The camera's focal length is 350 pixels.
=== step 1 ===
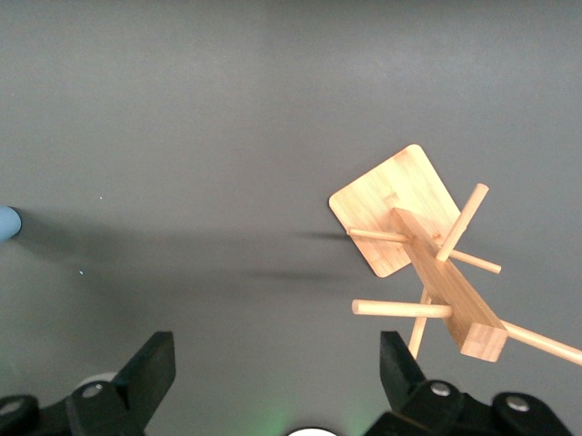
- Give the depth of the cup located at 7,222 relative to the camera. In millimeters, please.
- 594 millimeters
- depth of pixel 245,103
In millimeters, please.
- 539 millimeters
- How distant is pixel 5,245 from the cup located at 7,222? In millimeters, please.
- 79 millimeters
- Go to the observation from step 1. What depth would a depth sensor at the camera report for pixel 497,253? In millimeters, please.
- 553 millimeters
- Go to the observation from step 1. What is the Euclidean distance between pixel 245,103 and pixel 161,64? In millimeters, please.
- 143 millimeters
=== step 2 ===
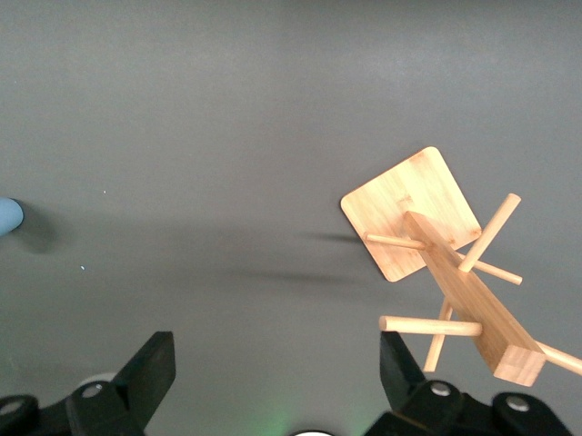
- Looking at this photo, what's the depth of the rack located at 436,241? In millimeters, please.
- 391 millimeters
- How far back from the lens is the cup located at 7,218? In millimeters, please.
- 576 millimeters
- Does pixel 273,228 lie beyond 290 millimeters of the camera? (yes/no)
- yes
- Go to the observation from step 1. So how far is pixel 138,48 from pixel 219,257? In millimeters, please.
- 353 millimeters
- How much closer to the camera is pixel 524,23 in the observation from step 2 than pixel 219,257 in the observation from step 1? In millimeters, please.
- 144 millimeters
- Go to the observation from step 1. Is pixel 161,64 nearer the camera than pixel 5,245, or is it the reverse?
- pixel 161,64
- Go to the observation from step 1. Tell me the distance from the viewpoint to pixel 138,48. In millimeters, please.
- 536 millimeters
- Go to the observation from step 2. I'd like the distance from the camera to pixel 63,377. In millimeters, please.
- 689 millimeters
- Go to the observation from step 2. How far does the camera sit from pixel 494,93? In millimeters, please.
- 484 millimeters
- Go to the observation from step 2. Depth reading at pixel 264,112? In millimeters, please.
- 524 millimeters
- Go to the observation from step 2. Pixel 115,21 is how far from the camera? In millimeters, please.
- 514 millimeters
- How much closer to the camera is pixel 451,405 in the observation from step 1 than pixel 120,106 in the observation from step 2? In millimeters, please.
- 447 millimeters
